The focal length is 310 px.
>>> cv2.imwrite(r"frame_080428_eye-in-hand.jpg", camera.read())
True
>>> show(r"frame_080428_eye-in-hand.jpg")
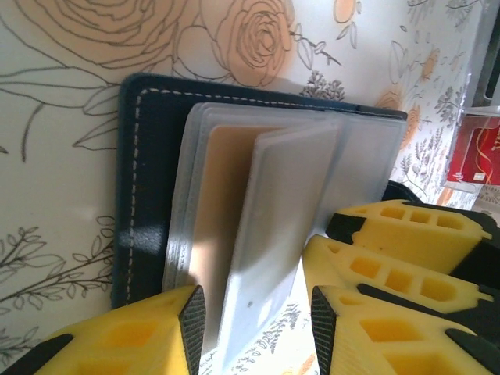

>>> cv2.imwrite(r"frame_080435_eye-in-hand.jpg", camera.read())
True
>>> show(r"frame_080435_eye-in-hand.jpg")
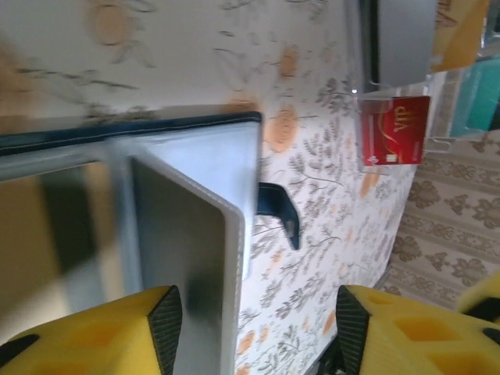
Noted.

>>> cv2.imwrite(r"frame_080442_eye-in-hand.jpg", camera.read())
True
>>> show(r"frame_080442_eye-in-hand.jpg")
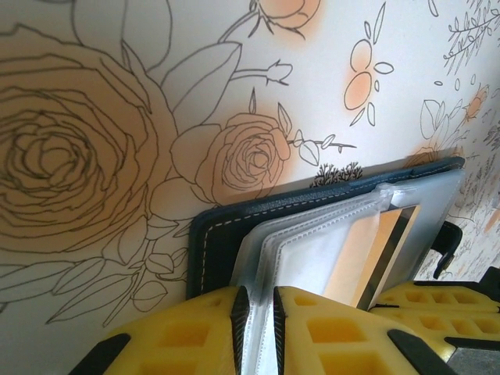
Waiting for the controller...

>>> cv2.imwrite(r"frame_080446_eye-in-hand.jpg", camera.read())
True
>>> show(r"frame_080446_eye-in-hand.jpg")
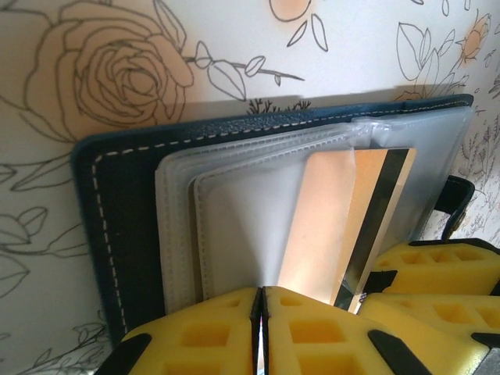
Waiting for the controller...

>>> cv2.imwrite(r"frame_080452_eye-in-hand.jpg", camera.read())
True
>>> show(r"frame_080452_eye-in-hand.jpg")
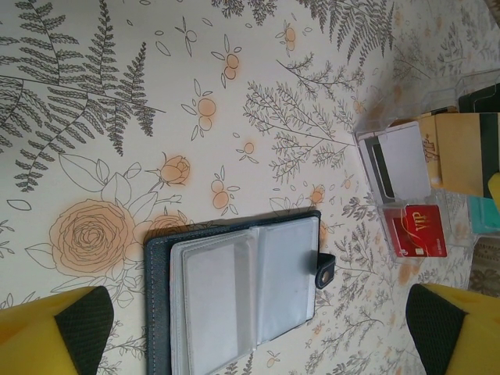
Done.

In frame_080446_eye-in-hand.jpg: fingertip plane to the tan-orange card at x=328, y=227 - 1.3 cm
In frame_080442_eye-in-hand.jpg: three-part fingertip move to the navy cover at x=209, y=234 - 1.2 cm to the left, then 2.9 cm up, then 0.7 cm back
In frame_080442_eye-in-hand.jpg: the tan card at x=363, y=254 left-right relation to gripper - right
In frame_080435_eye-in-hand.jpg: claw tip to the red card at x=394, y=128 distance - 24.5 cm
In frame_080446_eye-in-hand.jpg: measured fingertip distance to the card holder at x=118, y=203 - 5.4 cm
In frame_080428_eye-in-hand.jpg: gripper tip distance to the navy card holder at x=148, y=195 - 4.7 cm
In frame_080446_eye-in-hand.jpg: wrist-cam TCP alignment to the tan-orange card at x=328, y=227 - 2.2 cm to the right, then 1.8 cm up
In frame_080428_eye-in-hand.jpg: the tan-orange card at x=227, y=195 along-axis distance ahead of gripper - 0.7 cm
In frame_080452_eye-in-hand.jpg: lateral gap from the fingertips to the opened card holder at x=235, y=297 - 1.4 cm to the left
